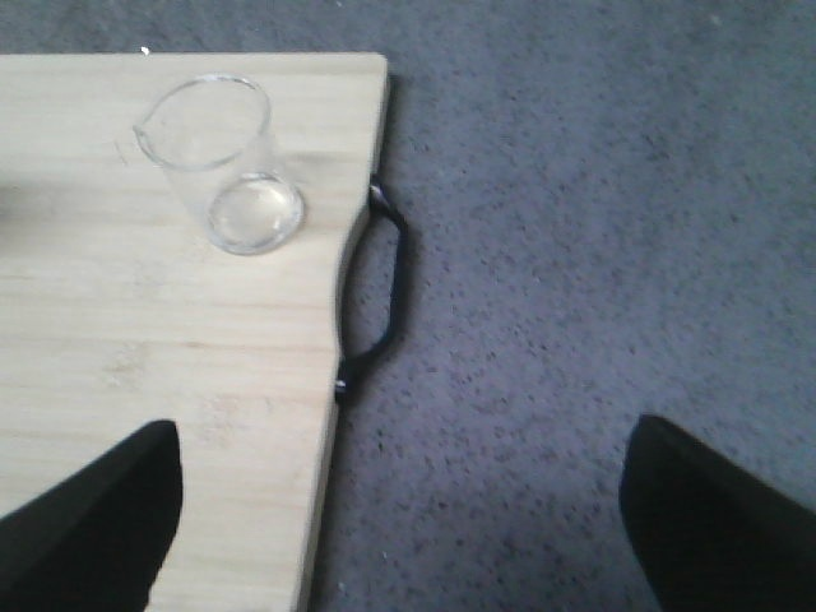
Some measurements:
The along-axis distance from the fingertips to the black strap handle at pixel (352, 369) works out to 0.118 m.
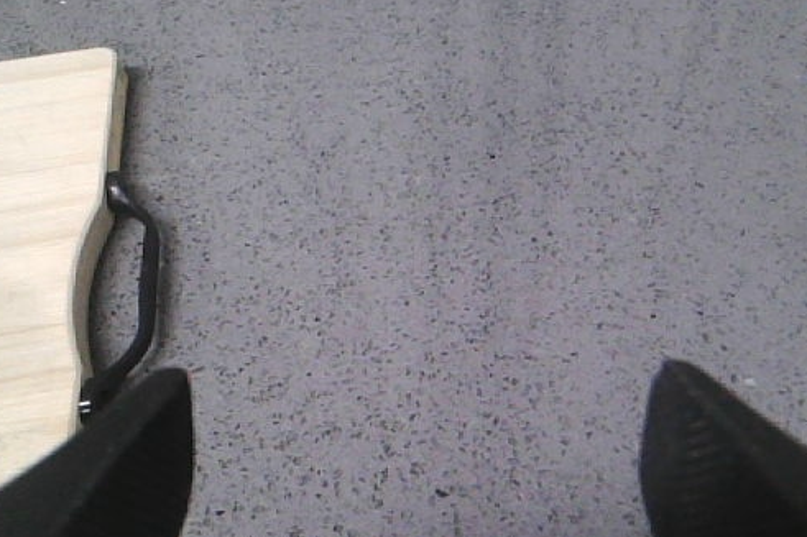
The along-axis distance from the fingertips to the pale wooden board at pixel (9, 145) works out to 0.241 m.
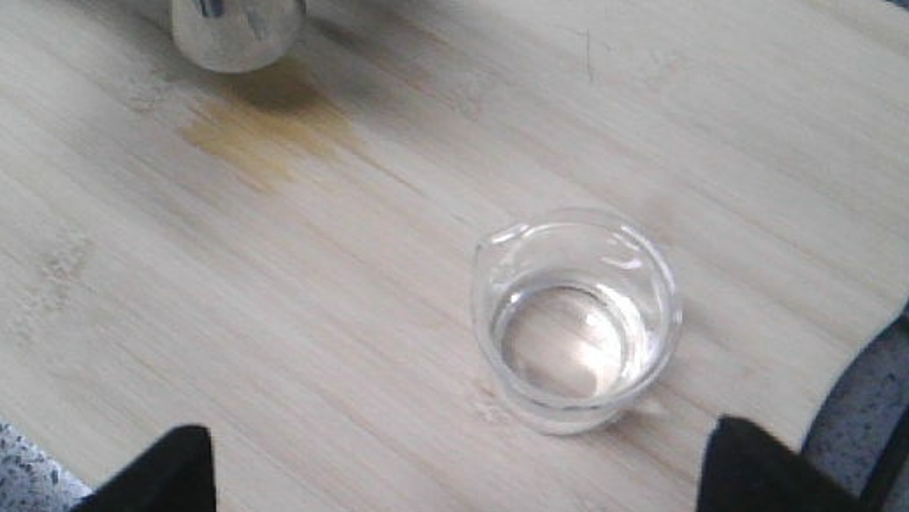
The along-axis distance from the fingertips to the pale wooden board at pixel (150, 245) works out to 0.157 m.
